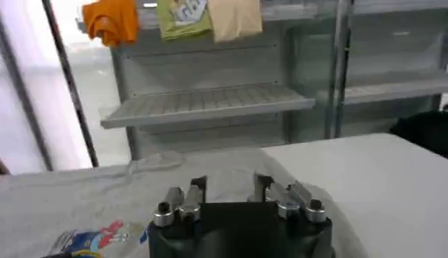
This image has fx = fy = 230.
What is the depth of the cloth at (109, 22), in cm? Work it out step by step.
Actual span ≈ 18.5 cm
Endpoints: (86, 27), (137, 17)
Span in the image = √((137 - 86)² + (27 - 17)²) = 52 px
Depth = focal length × actual span / span in the image = 230 × 18.5 / 52 = 81.8 cm
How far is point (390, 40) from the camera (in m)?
1.310
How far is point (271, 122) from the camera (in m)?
1.391
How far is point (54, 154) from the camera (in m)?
1.605
